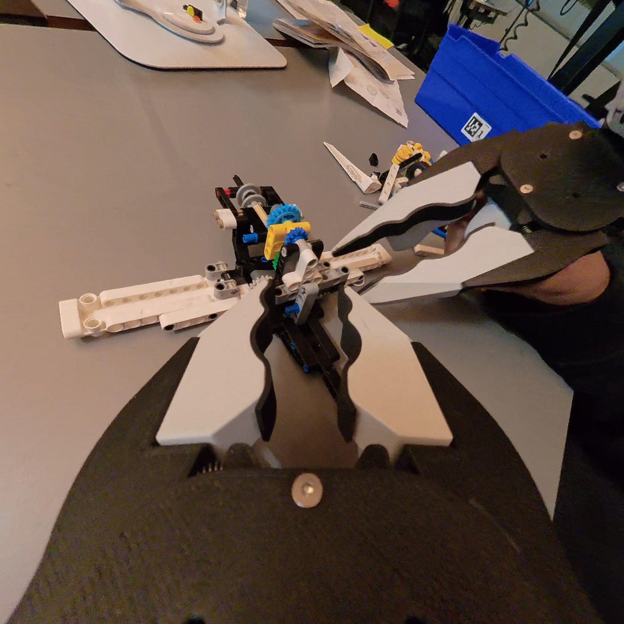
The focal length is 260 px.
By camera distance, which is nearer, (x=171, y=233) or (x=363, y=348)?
(x=363, y=348)

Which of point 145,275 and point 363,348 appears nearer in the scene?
point 363,348

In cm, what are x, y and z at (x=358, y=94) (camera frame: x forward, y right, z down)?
(42.1, 7.4, -35.0)

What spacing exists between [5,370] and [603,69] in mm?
7165

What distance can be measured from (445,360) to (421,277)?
0.329ft

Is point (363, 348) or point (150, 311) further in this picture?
point (150, 311)

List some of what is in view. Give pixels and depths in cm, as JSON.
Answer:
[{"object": "small plastic brick-built mechanism", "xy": [287, 257], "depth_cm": 14.0}, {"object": "grey tabletop", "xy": [118, 151], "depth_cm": 20.3}, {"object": "blue plastic bin", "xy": [489, 88], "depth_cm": 40.2}]

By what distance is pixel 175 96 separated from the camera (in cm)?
25.9

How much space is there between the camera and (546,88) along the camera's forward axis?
1.598 feet

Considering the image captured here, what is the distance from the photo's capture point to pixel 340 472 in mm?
54

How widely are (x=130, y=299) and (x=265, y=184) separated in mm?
158

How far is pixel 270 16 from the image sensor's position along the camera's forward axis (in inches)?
17.58

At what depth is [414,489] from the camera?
0.050m

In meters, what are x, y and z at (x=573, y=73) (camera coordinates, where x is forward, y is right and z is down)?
(1.160, 1.159, -1.056)

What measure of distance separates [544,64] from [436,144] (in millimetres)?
5922

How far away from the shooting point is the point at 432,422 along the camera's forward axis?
67mm

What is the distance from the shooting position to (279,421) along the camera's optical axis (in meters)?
0.153

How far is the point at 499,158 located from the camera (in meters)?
0.159
